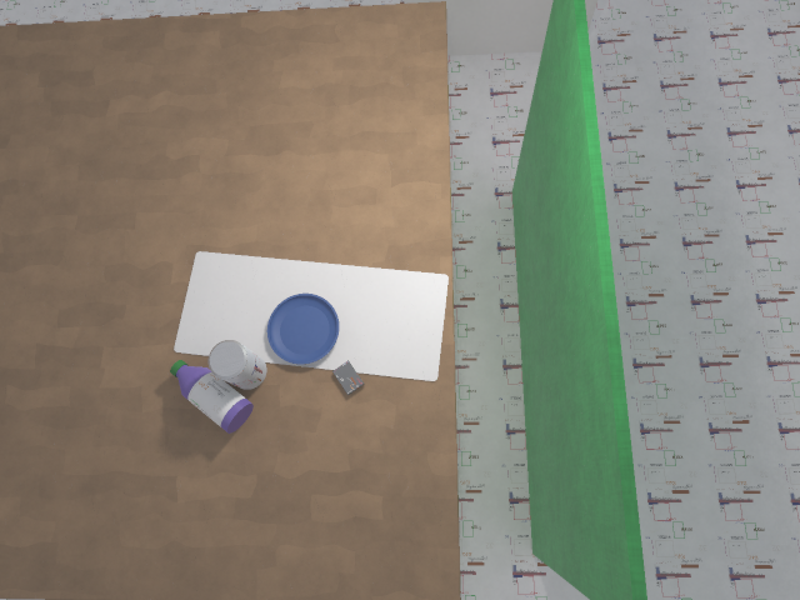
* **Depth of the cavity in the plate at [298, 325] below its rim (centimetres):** 1.3 centimetres
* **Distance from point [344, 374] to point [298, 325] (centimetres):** 13.0 centimetres
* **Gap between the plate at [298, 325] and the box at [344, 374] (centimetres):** 3.0 centimetres
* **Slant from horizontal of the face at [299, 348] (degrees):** 1 deg
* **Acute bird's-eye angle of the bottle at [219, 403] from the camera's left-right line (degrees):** 37 deg
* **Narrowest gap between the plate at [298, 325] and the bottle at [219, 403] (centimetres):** 9.3 centimetres
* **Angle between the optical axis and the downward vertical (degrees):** 17 deg
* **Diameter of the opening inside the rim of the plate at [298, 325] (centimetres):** 12.6 centimetres
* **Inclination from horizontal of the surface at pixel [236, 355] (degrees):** 1 deg
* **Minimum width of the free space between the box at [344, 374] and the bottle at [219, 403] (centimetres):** 14.9 centimetres
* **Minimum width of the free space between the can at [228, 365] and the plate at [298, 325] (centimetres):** 2.5 centimetres
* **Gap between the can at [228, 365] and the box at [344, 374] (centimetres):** 12.1 centimetres
